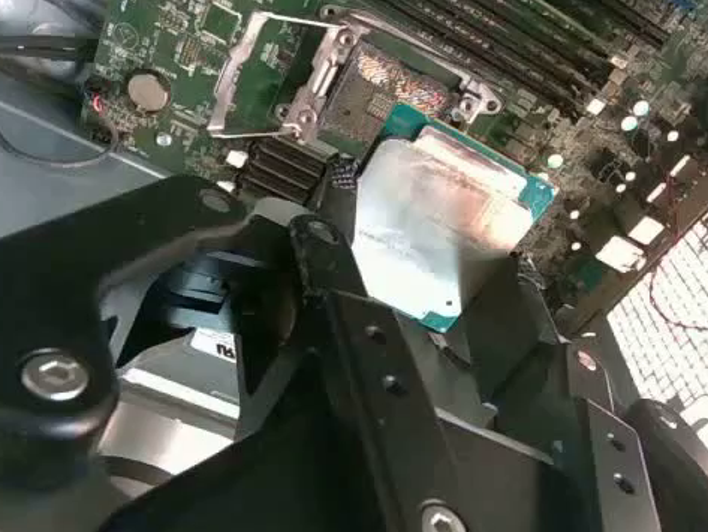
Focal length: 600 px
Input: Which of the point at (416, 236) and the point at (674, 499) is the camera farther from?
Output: The point at (416, 236)
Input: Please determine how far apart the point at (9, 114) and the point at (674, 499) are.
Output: 33.9 cm
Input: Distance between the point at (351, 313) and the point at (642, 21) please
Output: 26.4 cm
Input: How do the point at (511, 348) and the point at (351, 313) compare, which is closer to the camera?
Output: The point at (351, 313)
